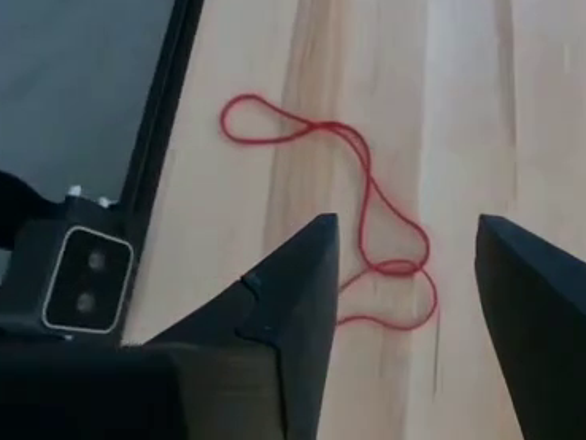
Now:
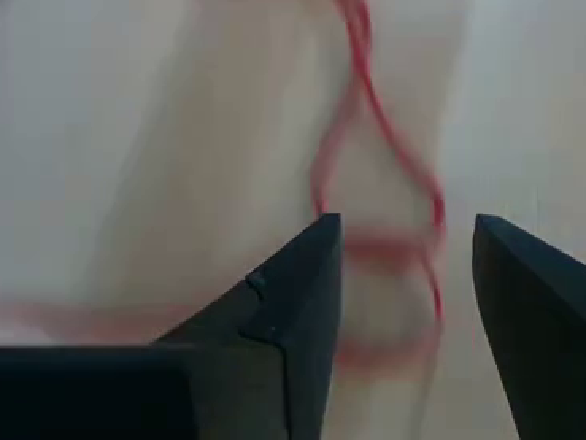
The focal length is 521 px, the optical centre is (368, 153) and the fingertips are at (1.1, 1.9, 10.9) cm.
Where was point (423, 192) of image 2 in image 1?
[418, 236]
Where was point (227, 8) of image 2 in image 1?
[290, 156]
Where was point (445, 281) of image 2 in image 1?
[438, 283]
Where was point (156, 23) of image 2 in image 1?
[255, 174]
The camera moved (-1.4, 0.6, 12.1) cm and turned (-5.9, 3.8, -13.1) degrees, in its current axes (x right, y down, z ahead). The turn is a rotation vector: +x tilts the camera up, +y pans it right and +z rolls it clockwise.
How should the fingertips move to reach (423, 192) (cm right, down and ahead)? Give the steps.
Match in image 1: (418, 236)
Lens distortion: small
With the camera's turn undone = (418, 236) rotated by (5.9, -3.8, 13.1) degrees = (369, 187)
Parallax in x = 369 - 423 = -54 px
Pixels from centre = 369 - 368 = 1 px
Depth = (focal length * move right - pixels from centre * move ahead) / parallax = (521 * (-1.4) - 1 * 12.1) / (-54) = (-729.4 - 12.1) / (-54) = -741.5 / (-54) = 13.7 cm
Right of the camera = (x - centre x) * depth / focal length = (423 - 368) * 13.7 / 521 = 1.4 cm
Down from the camera = (y - centre y) * depth / focal length = (192 - 153) * 13.7 / 521 = 1.0 cm
Offset = (right, down, depth) - fingertips = (1.4, 1.0, 13.7) - (1.1, 1.9, 10.9) = (0.3, -0.9, 2.8) cm
Between the fingers? no
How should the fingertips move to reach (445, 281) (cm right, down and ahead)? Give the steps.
Match in image 1: (438, 283)
Lens distortion: small
With the camera's turn undone = (438, 283) rotated by (5.9, -3.8, 13.1) degrees = (378, 235)
Parallax in x = 378 - 445 = -67 px
Pixels from centre = 378 - 368 = 10 px
Depth = (focal length * move right - pixels from centre * move ahead) / parallax = (521 * (-1.4) - 10 * 12.1) / (-67) = (-729.4 - 121) / (-67) = -850.4 / (-67) = 12.7 cm
Right of the camera = (x - centre x) * depth / focal length = (445 - 368) * 12.7 / 521 = 1.9 cm
Down from the camera = (y - centre y) * depth / focal length = (281 - 153) * 12.7 / 521 = 3.1 cm
Offset = (right, down, depth) - fingertips = (1.9, 3.1, 12.7) - (1.1, 1.9, 10.9) = (0.8, 1.2, 1.8) cm
Between the fingers? no
